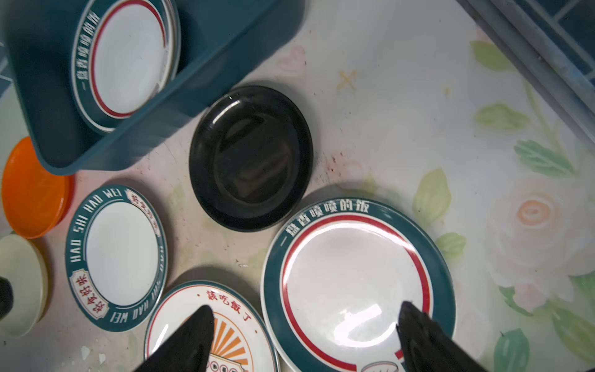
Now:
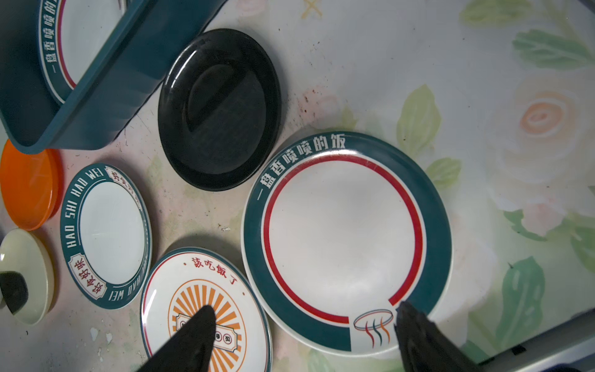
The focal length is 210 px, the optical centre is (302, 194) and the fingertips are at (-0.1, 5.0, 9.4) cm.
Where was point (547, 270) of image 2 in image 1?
[532, 342]
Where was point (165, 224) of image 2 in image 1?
[180, 252]
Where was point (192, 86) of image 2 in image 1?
[228, 129]
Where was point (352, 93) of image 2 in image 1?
[376, 162]
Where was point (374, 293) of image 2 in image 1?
[383, 346]
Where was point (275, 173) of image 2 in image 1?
[300, 224]
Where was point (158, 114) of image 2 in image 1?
[190, 150]
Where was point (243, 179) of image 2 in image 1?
[268, 225]
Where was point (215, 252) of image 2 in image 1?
[231, 288]
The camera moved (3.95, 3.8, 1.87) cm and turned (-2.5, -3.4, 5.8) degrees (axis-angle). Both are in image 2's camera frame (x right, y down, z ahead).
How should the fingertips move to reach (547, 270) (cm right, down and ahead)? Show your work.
Same point in image 1: (532, 342)
Lens distortion: small, but non-square pixels can throw off triangulation
Depth ≈ 15.3 cm
Right of the camera ≈ 18.0 cm
Down from the camera ≈ 5.2 cm
Offset = (right, down, depth) − fingertips = (18.0, 5.2, 15.3) − (-0.1, 5.0, 9.4) = (18.1, 0.2, 5.9) cm
Is that point where the fingertips would close? no
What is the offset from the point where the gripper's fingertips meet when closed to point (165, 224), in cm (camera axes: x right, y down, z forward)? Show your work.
Same point in image 1: (180, 252)
Lens distortion: small
Corrected for the turn = (180, 252) rotated by (2.5, 3.4, -5.8) degrees = (203, 252)
Shift in x = 203 − 165 = 38 px
Pixels from centre = 203 − 302 = -99 px
Depth = (focal length × move right − pixels from centre × move ahead) ÷ shift = (210 × 3.95 − (-99) × 1.87) ÷ 38 = (829.5 − (-185.13)) ÷ 38 = 1014.63 ÷ 38 = 26.7 cm
Right of the camera ≈ -17.5 cm
Down from the camera ≈ 3.6 cm
Offset = (right, down, depth) − fingertips = (-17.5, 3.6, 26.7) − (-0.1, 5.0, 9.4) = (-17.4, -1.4, 17.3) cm
Is that point where the fingertips would close? no
